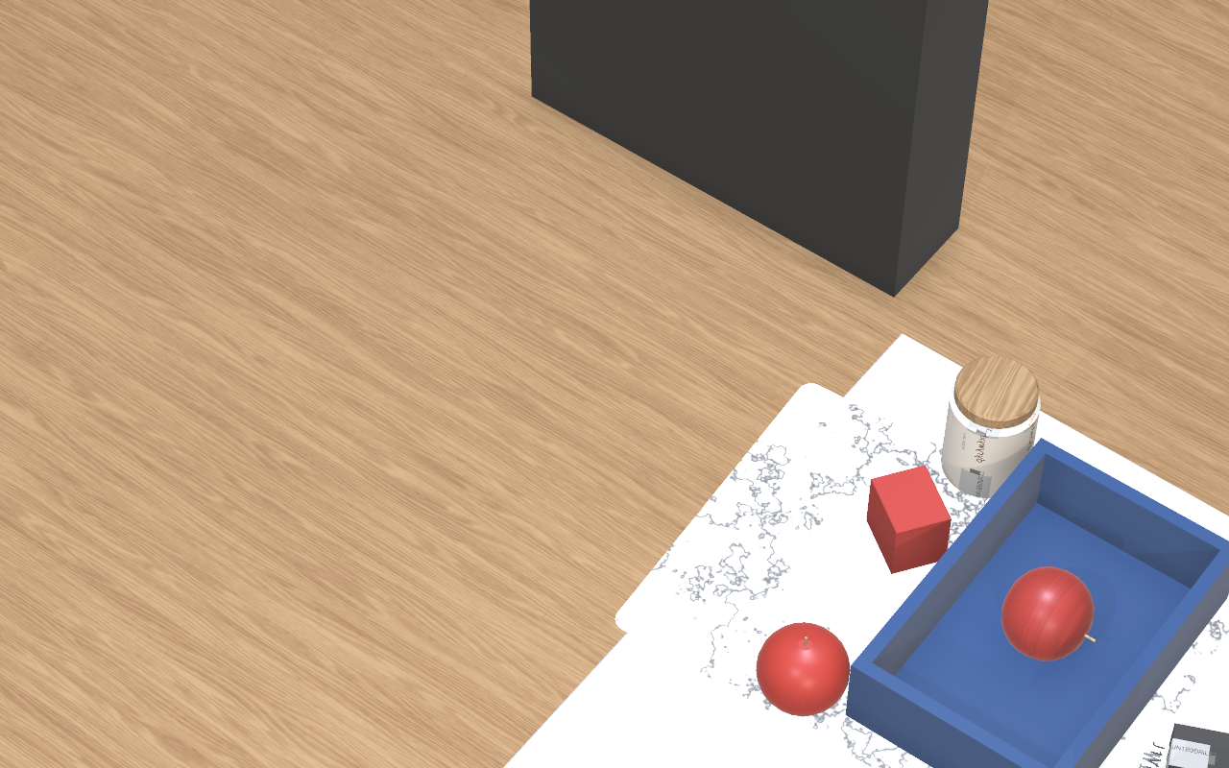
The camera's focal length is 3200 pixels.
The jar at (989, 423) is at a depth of 2.78 m.
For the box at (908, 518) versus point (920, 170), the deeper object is point (920, 170).
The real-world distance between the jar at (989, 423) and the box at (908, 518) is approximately 0.11 m.
